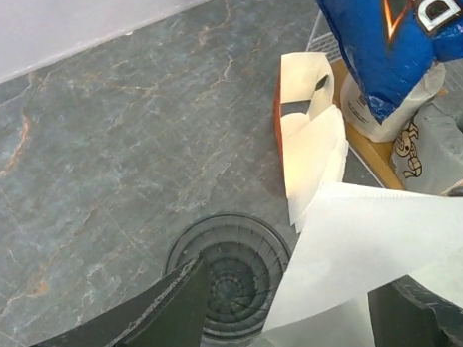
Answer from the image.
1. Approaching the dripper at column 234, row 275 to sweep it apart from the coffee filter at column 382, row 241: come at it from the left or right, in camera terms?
Right
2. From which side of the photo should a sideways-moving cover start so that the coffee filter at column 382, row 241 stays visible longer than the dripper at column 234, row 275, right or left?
Left
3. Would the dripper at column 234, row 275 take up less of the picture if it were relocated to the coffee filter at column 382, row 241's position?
No
